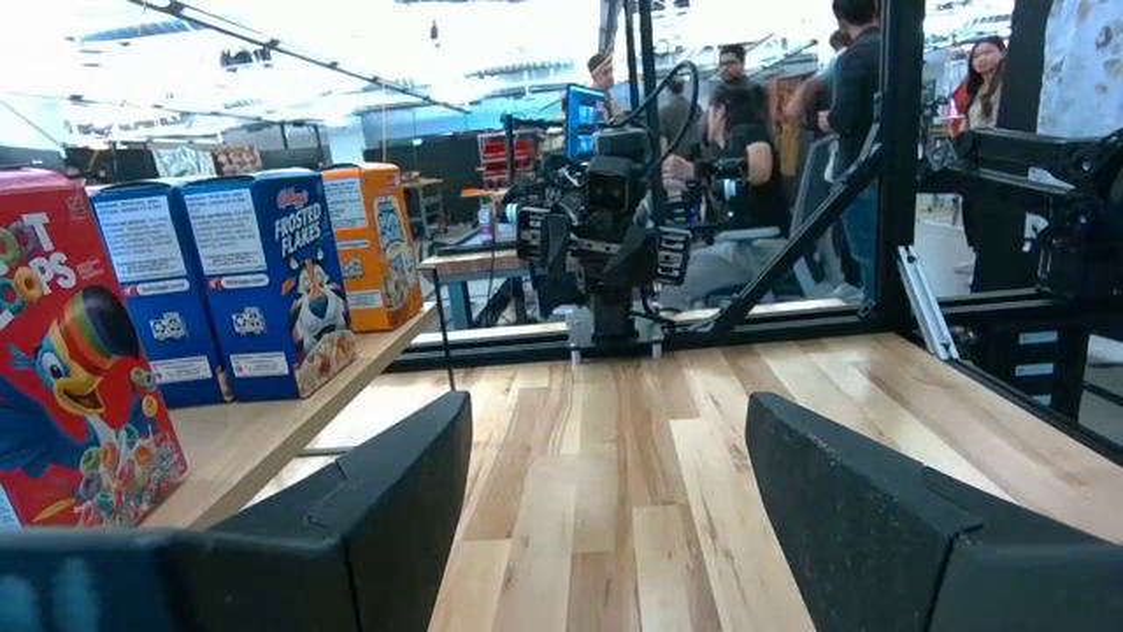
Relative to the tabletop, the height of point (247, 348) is 181 mm.
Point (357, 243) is 221 mm above the tabletop.
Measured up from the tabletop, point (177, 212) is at 257 mm.
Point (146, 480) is 160 mm above the tabletop.
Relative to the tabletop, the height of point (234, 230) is 245 mm.
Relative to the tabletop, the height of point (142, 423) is 183 mm.
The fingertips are 211 mm off the tabletop.
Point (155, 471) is 161 mm above the tabletop.
